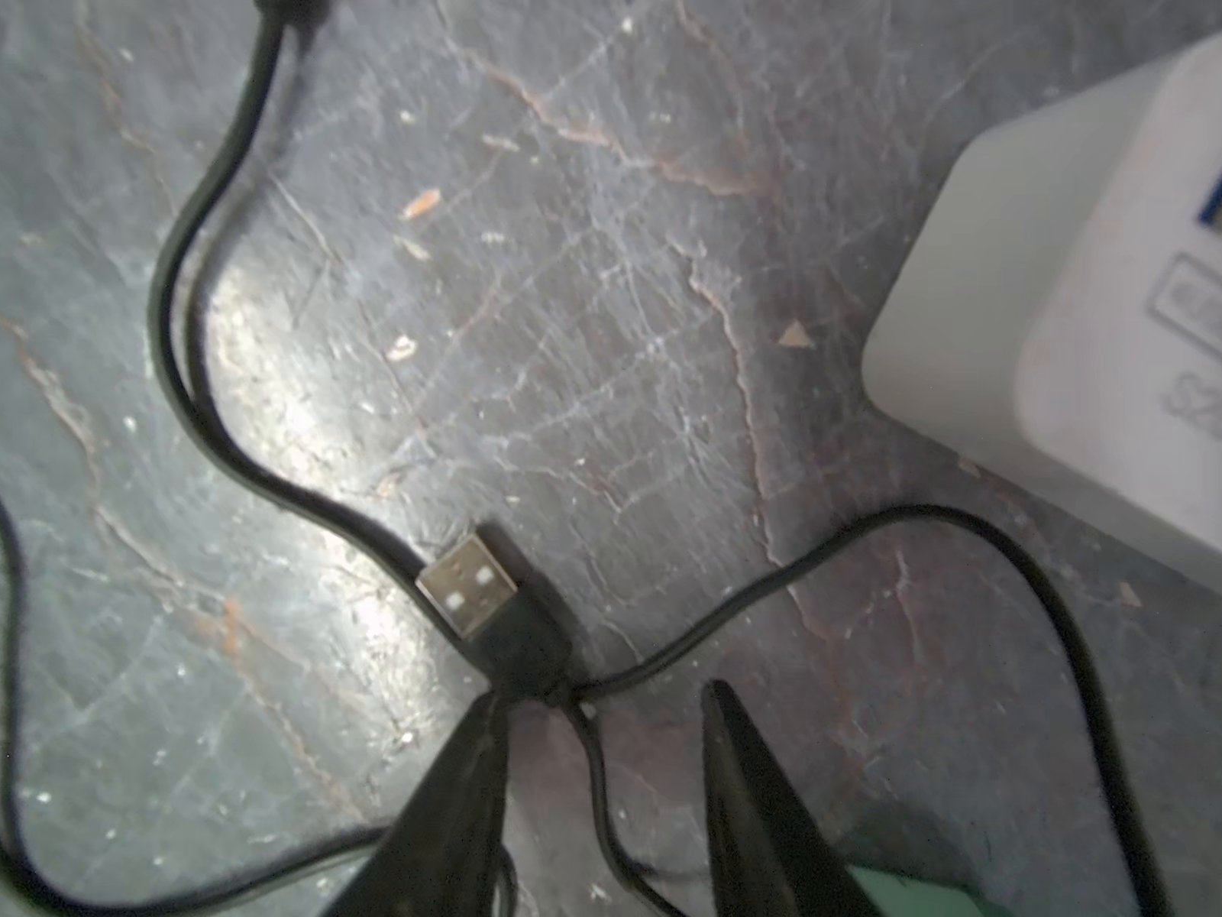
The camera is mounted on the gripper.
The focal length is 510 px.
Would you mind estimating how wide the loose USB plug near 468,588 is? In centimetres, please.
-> 1.5 cm
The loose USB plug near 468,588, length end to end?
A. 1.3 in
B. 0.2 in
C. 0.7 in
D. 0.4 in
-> A
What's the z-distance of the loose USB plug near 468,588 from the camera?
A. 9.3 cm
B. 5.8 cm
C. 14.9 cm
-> A
